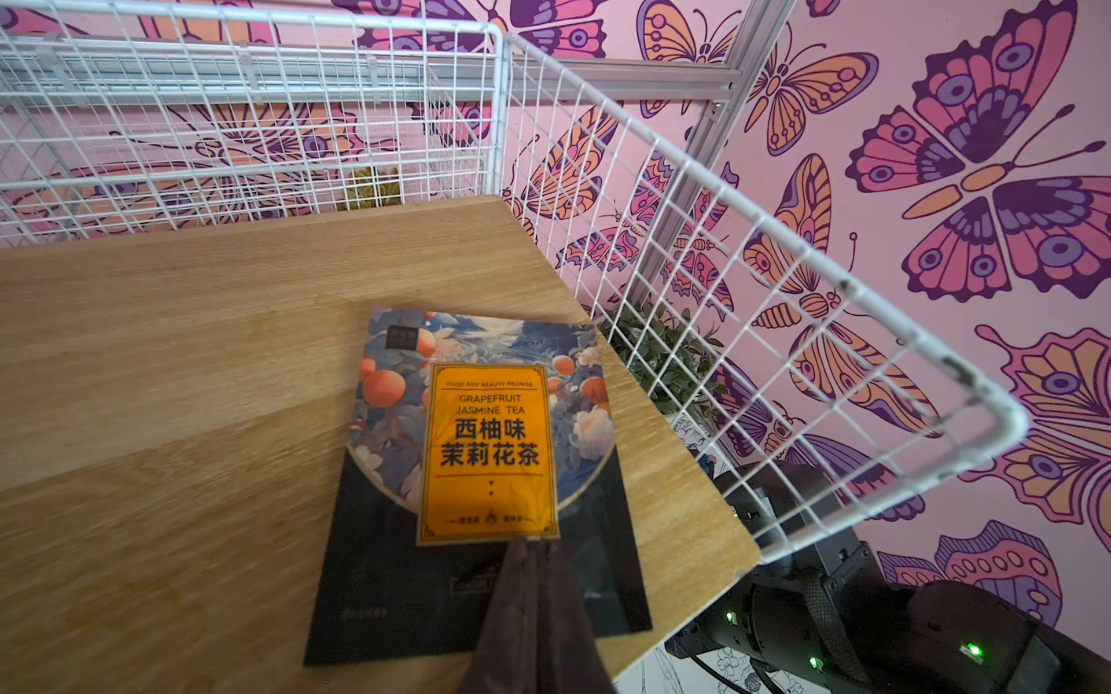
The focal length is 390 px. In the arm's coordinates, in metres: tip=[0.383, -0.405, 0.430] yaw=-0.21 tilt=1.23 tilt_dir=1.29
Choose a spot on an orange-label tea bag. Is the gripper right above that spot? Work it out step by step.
Orange-label tea bag: pixel (488, 449)
Spot straight below the gripper: (535, 564)
Offset right in the picture ≈ -0.015 m
Offset up in the picture ≈ 0.022 m
Picture right, in the arm's axes = (cos(yaw), sin(yaw)) = (cos(-0.21), sin(-0.21)) = (0.978, -0.208)
Picture up, in the arm's axes = (-sin(yaw), cos(yaw)) = (0.208, 0.978)
Move = offset right × picture right + offset up × picture up = -0.015 × (0.978, -0.208) + 0.022 × (0.208, 0.978) = (-0.010, 0.025) m
New position = tip + move = (0.383, -0.405) + (-0.010, 0.025) = (0.373, -0.380) m
Distance to move = √((-0.010)² + 0.025²) = 0.027 m
Lined up (within 0.02 m)? 0.027 ≥ 0.02, so no
